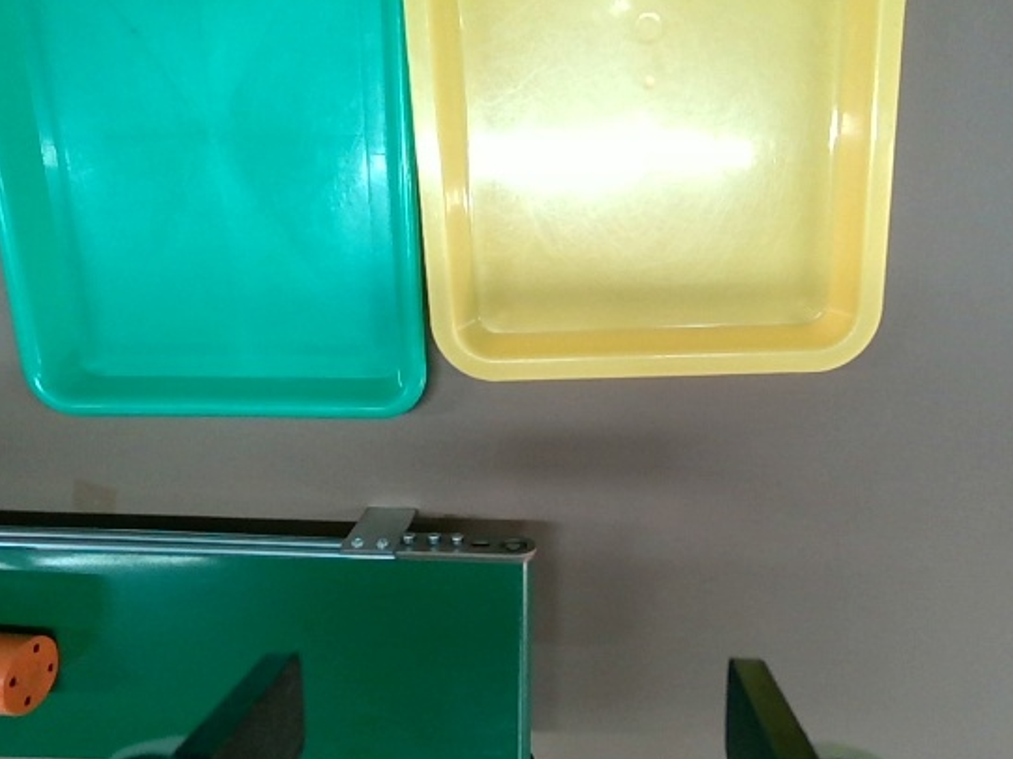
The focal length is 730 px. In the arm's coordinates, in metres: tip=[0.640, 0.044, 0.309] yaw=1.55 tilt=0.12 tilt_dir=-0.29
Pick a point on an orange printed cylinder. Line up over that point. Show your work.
Orange printed cylinder: at (10, 666)
Where the gripper would land: (562, 395)
Gap right in the picture ≈ -0.315 m
Gap up in the picture ≈ -0.137 m
Picture right, in the arm's axes = (cos(yaw), sin(yaw)) = (cos(1.55), sin(1.55)) = (0.021, 1.000)
Picture up, in the arm's axes = (-sin(yaw), cos(yaw)) = (-1.000, 0.021)
Move = gap right * picture right + gap up * picture up = -0.315 * (0.021, 1.000) + (-0.137) * (-1.000, 0.021) = (0.130, -0.318) m
New position = tip + move = (0.640, 0.044) + (0.130, -0.318) = (0.770, -0.274) m
Length of the move = sqrt(0.130^2 + (-0.318)^2) = 0.344 m
Lined up to begin with (within 0.02 m)? 0.344 >= 0.02, so no
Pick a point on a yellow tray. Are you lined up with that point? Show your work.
Yellow tray: at (653, 143)
Where the gripper would land: (562, 395)
Gap right in the picture ≈ 0.055 m
Gap up in the picture ≈ 0.153 m
Picture right, in the arm's axes = (cos(yaw), sin(yaw)) = (cos(1.55), sin(1.55)) = (0.021, 1.000)
Picture up, in the arm's axes = (-sin(yaw), cos(yaw)) = (-1.000, 0.021)
Move = gap right * picture right + gap up * picture up = 0.055 * (0.021, 1.000) + 0.153 * (-1.000, 0.021) = (-0.152, 0.058) m
New position = tip + move = (0.640, 0.044) + (-0.152, 0.058) = (0.488, 0.102) m
Length of the move = sqrt((-0.152)^2 + 0.058^2) = 0.163 m
Lined up (within 0.02 m)? 0.163 >= 0.02, so no
